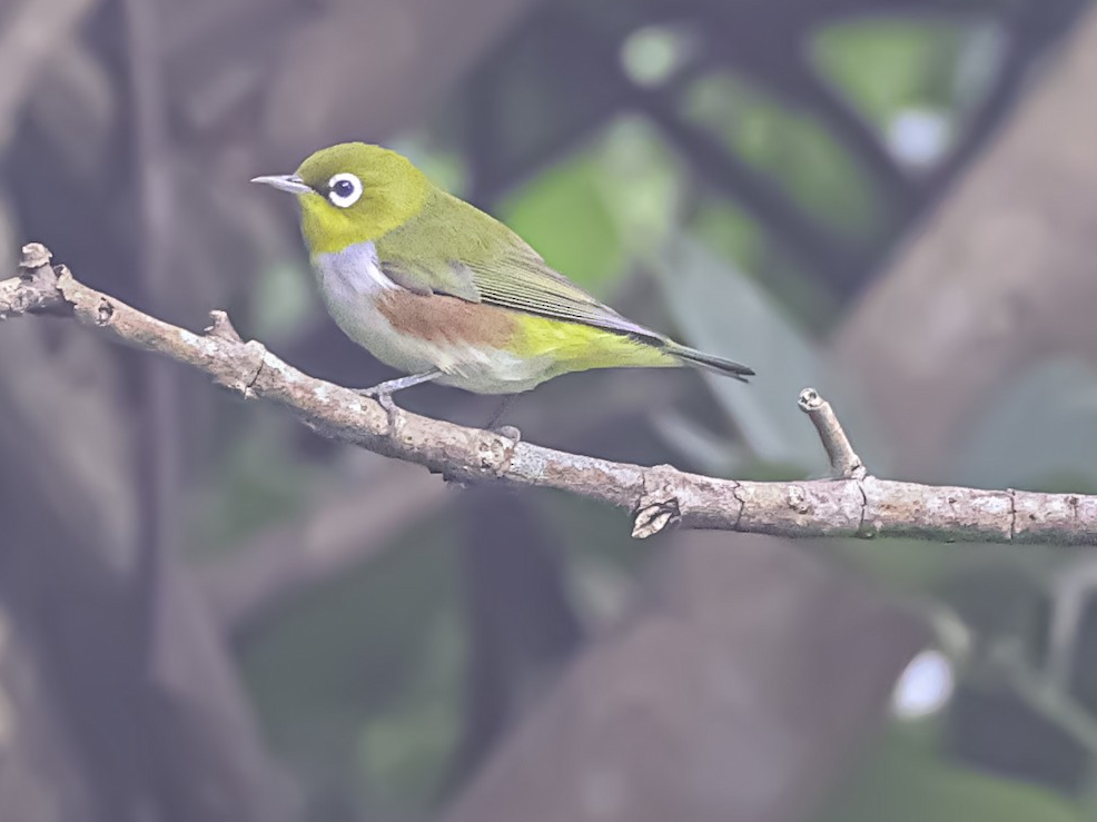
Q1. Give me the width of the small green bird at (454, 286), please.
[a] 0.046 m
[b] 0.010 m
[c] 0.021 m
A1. [a]

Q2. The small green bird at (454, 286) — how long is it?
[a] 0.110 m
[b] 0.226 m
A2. [a]

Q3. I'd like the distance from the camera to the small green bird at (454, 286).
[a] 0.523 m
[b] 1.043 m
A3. [a]

